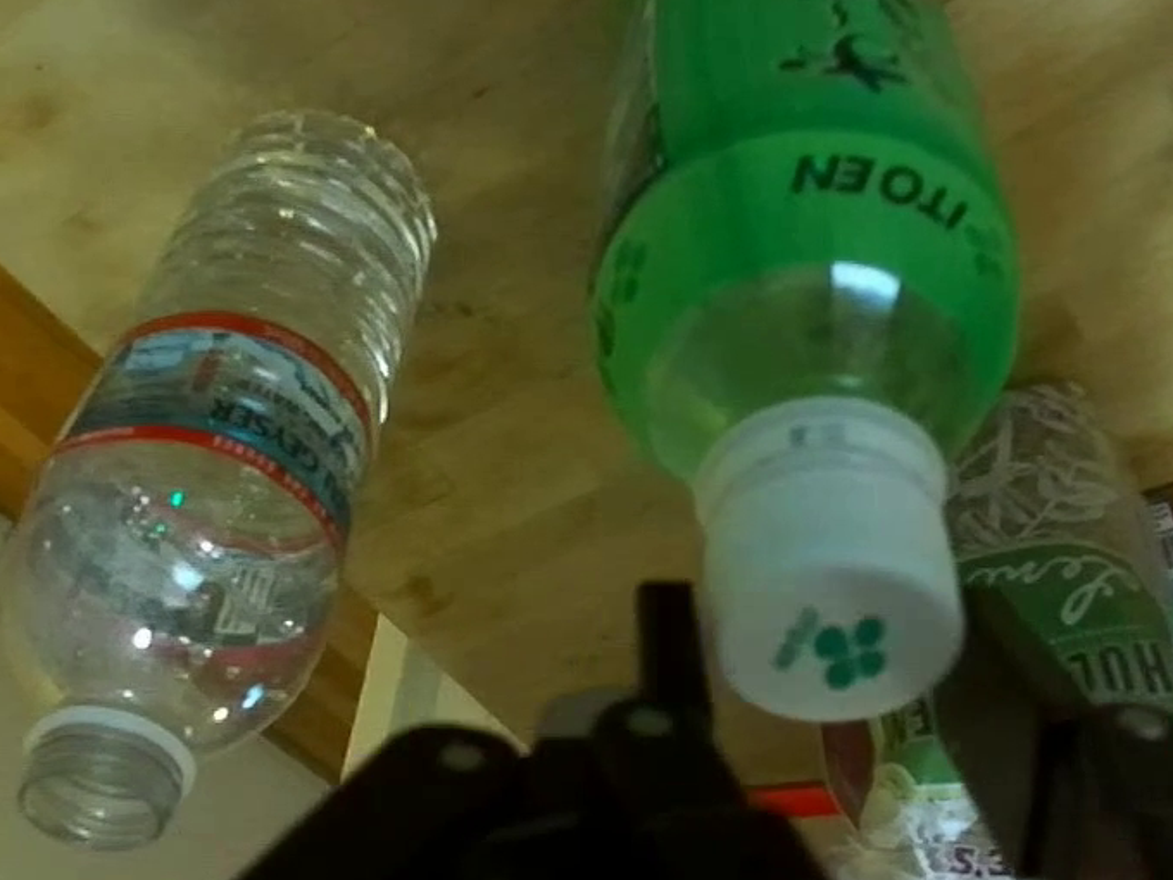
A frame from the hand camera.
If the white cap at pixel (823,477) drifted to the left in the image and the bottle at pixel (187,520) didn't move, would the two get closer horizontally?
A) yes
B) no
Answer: A) yes
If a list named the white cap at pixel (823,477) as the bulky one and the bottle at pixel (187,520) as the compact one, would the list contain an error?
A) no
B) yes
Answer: B) yes
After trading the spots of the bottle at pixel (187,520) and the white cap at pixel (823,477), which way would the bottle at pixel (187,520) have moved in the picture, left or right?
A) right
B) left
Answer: A) right
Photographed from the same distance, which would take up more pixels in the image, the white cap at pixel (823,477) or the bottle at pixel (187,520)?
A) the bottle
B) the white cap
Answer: A) the bottle
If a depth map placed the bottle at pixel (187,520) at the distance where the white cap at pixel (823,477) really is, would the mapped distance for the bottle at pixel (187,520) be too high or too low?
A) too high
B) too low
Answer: B) too low
